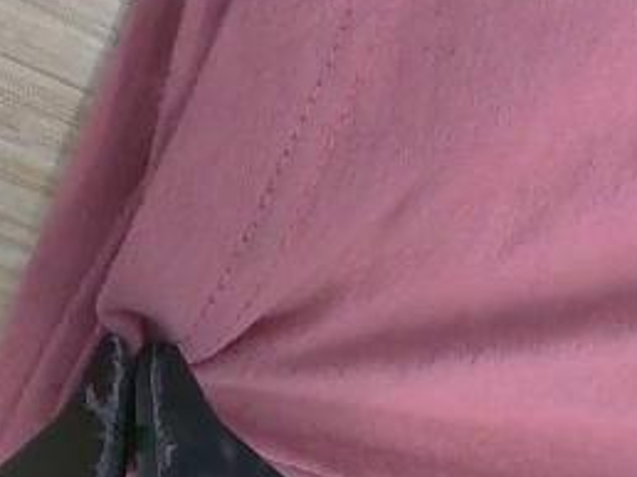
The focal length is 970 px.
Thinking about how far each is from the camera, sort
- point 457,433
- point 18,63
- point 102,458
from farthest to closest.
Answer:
point 457,433, point 18,63, point 102,458

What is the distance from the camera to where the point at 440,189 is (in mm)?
160

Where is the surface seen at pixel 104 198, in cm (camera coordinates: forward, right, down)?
(14.6, -3.3, -0.6)

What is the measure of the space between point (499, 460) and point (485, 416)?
0.038 feet

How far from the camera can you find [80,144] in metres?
0.143

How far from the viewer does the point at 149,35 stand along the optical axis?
5.61 inches

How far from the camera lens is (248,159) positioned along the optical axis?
0.491 ft

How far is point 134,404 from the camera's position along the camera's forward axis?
0.116m

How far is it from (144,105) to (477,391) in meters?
0.074

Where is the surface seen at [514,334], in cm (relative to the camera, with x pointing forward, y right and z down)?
(17.0, 3.2, 1.6)

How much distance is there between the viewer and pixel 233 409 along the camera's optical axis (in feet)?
0.516

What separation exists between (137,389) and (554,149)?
0.081 meters

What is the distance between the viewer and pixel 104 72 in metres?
0.142

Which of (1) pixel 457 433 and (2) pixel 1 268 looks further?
(1) pixel 457 433

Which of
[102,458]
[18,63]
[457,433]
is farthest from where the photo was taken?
[457,433]

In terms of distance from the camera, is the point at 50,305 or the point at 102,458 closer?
the point at 102,458

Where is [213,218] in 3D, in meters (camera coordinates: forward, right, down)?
(0.149, -0.016, -0.003)

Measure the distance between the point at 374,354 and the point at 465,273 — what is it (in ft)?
0.066

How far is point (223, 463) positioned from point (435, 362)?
0.075 meters

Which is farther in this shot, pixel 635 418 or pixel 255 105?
pixel 635 418

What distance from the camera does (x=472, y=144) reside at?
0.160 meters

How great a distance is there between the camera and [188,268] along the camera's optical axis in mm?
149

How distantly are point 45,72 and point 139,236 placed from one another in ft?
0.093
